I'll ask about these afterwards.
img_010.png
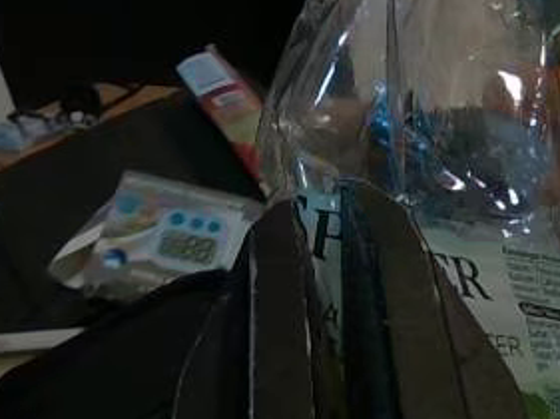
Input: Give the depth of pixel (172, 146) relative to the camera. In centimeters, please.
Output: 48.9
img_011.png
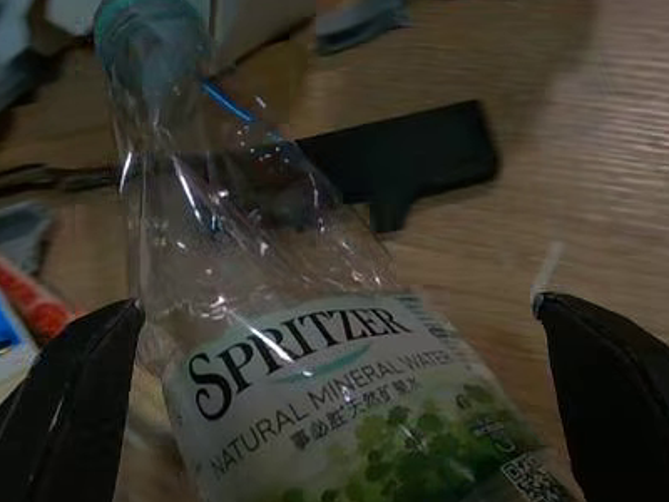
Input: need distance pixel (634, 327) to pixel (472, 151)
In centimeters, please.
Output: 8.5
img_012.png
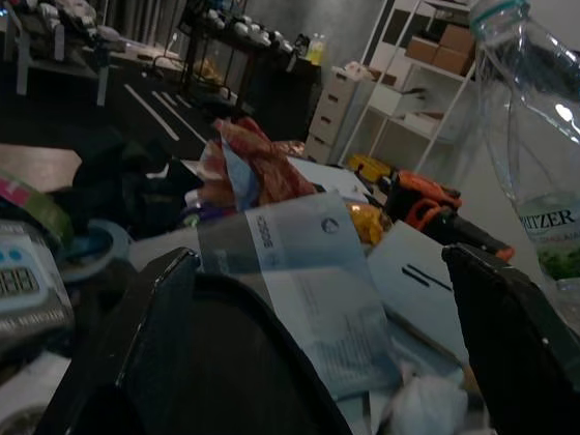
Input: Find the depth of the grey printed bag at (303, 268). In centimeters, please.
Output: 29.3
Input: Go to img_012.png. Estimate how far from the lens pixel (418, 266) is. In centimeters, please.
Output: 33.2
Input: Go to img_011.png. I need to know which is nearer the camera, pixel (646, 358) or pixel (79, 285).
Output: pixel (646, 358)
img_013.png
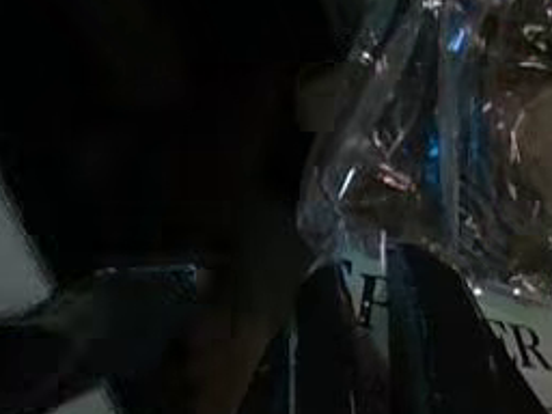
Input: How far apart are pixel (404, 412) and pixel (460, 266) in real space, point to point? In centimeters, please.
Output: 3.8
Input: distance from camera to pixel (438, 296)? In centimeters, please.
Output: 9.4
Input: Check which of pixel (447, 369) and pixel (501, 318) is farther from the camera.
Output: pixel (501, 318)
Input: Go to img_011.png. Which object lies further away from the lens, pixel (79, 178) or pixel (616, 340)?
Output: pixel (79, 178)
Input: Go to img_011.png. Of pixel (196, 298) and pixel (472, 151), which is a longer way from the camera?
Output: pixel (472, 151)
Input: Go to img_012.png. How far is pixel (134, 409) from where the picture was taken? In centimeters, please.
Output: 6.7
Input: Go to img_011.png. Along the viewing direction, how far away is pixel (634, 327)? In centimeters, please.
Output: 9.2
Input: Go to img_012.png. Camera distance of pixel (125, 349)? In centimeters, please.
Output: 7.0
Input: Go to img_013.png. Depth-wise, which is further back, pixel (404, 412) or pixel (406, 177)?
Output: pixel (406, 177)
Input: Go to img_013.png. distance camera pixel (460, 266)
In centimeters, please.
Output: 11.8
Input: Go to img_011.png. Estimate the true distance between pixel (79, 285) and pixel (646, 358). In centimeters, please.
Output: 13.6
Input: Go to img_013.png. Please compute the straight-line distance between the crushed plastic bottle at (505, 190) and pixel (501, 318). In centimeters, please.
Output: 2.0
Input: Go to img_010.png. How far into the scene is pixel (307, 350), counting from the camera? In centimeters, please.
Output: 8.0
